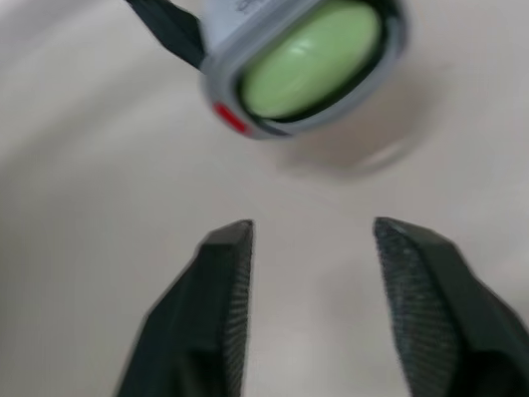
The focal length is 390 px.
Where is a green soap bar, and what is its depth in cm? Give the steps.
Pixel: (332, 42)
Endpoints: (251, 111), (373, 10)
Apparent size = √((373 - 251)² + (111 - 10)²) = 158 px
Real size ≈ 5.2 cm
Depth = focal length · real size / apparent size = 390 · 5.2 / 158 = 12.8 cm
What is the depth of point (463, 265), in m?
0.07
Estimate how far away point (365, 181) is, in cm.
16.9
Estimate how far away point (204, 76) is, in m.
0.13
